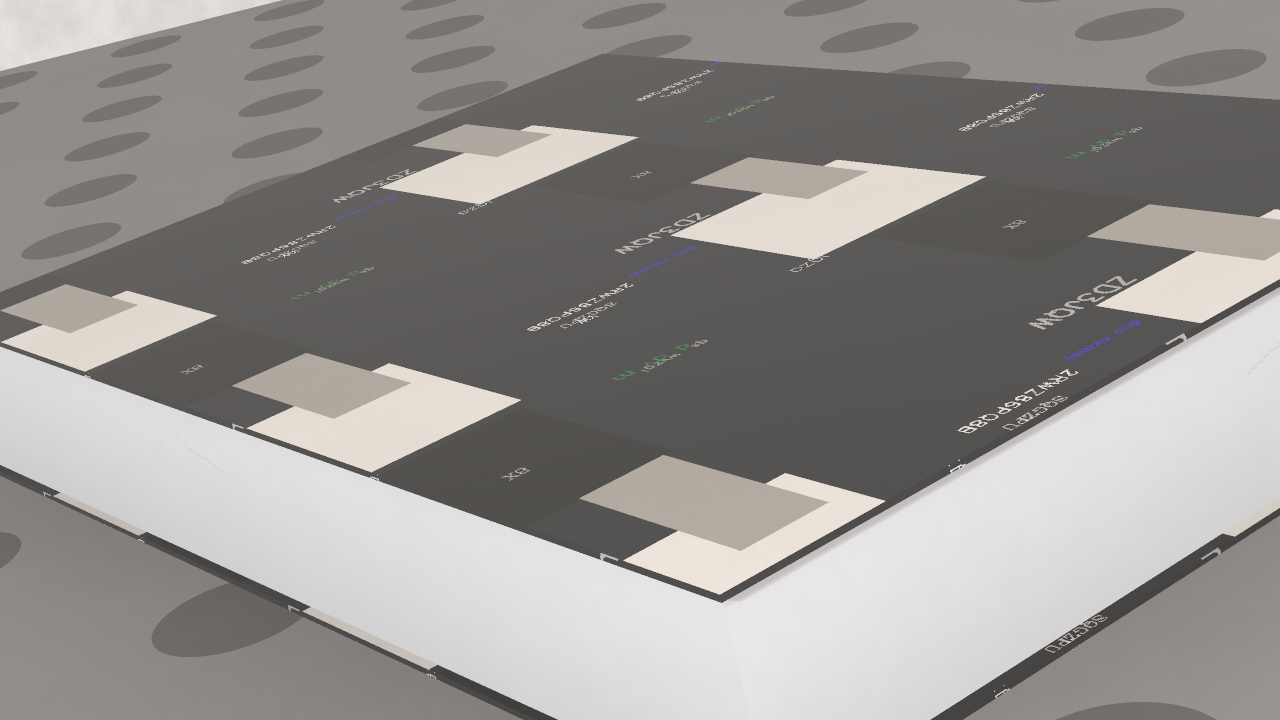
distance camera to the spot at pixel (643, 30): 0.67 meters
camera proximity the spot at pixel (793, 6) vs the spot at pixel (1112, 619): the spot at pixel (1112, 619)
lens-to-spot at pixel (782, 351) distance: 0.31 meters
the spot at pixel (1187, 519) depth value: 0.30 meters
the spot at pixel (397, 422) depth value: 0.32 meters
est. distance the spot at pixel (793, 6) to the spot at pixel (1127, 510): 0.38 meters
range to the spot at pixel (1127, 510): 0.29 meters
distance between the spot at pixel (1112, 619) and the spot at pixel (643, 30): 0.40 meters
